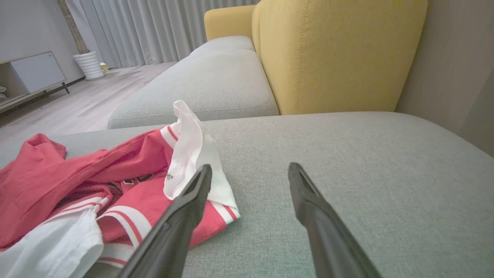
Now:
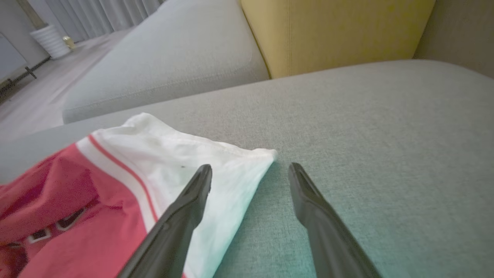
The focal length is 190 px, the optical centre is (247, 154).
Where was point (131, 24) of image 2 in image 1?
[162, 61]
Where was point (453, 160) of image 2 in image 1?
[398, 170]
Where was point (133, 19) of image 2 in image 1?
[164, 57]
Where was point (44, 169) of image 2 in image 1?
[139, 141]
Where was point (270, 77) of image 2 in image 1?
[280, 114]
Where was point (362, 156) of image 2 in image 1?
[338, 162]
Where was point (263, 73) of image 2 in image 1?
[275, 111]
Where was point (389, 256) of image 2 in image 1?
[347, 212]
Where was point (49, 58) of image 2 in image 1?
[84, 78]
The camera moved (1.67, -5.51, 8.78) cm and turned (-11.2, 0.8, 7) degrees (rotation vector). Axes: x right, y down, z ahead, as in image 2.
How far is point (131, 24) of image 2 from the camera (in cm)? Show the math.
Same point in image 1: (162, 61)
Lens distortion: small
Corrected for the turn = (162, 61) rotated by (11.2, -0.8, -7) degrees = (134, 22)
Parallax in x = 134 − 131 = 3 px, too small to triangulate
Depth by eye ≈ 300.2 cm
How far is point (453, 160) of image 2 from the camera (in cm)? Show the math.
Same point in image 1: (398, 170)
Lens distortion: too large to triangulate
Depth by eye ≈ 14.9 cm
